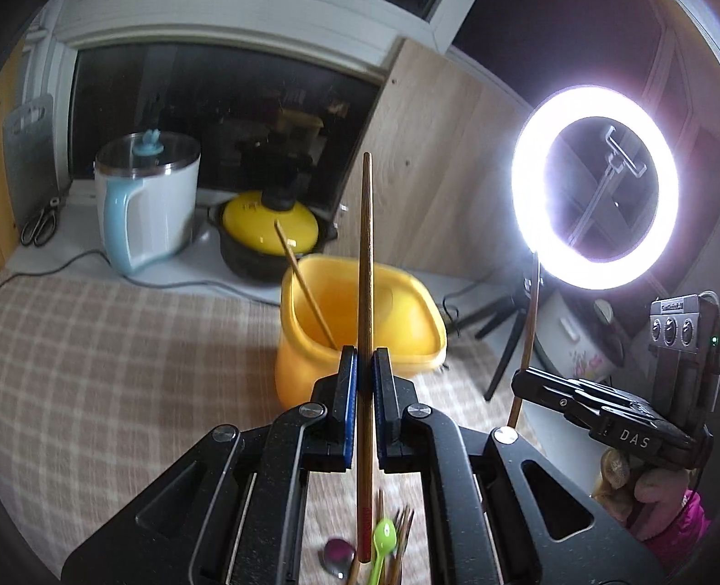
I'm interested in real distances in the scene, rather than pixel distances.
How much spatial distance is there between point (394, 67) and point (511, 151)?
299 mm

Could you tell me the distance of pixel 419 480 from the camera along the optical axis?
26.6 centimetres

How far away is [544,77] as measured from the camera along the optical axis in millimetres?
402

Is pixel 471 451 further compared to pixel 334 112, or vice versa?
pixel 334 112

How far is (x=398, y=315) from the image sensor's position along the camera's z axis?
0.977ft

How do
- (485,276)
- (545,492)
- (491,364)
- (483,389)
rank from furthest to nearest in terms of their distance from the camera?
(485,276) > (491,364) > (483,389) > (545,492)

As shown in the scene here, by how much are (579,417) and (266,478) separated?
0.162 meters

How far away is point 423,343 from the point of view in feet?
0.858

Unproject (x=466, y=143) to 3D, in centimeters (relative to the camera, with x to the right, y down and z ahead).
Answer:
(19.2, -26.8, 43.3)

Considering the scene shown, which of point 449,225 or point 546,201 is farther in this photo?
point 449,225

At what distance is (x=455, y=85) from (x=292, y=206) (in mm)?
337

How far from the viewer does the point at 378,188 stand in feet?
1.478

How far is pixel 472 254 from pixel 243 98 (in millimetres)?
579

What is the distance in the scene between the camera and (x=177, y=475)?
4.7cm

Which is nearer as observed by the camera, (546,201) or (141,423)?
(141,423)

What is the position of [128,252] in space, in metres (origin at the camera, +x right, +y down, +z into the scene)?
(-0.279, -0.046, 0.252)

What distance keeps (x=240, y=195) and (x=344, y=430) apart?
14.95 inches

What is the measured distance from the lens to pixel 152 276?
31.1 centimetres

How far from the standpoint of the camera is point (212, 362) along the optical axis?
0.905 ft

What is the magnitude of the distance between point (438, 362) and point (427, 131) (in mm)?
373

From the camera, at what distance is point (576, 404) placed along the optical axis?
0.123 metres

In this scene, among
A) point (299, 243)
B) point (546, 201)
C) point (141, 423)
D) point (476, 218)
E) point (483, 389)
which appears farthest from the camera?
point (476, 218)

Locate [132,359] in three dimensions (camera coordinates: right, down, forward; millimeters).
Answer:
(-249, 75, 229)
